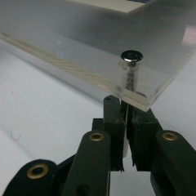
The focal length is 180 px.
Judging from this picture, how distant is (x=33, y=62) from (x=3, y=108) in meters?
0.07

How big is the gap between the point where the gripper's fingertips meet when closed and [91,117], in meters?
0.05

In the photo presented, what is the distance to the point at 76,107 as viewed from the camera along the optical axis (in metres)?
0.17

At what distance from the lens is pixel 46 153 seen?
14.5 cm

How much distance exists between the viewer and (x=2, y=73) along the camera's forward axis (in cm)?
21.9

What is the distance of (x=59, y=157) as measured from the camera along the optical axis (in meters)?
0.14

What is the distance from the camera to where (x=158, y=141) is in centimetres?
6.5

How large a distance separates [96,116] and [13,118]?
81 mm

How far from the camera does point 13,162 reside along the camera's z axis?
146 millimetres

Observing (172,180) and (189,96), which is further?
(189,96)

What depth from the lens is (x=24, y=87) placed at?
0.20 meters

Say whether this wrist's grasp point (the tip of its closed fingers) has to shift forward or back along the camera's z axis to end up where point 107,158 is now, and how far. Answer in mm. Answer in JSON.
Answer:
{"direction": "back", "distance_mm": 54}

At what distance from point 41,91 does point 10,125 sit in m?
0.04

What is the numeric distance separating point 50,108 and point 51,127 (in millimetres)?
22

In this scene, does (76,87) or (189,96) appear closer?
(189,96)

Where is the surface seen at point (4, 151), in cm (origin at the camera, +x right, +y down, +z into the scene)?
(-7.9, 4.5, 15.4)

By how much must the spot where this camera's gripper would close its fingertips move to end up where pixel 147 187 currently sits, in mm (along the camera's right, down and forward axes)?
(17, 52, 3)

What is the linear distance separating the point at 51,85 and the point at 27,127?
49 millimetres

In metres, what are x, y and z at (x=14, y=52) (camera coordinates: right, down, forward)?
(-0.110, -0.060, 0.240)

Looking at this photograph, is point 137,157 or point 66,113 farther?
point 66,113

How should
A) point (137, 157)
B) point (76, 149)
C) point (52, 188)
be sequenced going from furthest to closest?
point (76, 149) > point (137, 157) > point (52, 188)

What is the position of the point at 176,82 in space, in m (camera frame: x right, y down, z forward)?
(0.072, -0.014, 0.158)

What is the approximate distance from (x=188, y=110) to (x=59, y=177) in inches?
4.74

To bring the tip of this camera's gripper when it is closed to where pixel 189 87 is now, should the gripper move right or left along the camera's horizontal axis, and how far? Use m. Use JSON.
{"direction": "right", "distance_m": 0.067}

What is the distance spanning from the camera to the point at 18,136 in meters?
0.16

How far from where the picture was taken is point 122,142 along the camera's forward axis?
0.07m

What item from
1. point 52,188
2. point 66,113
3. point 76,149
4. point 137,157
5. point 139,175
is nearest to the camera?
point 52,188
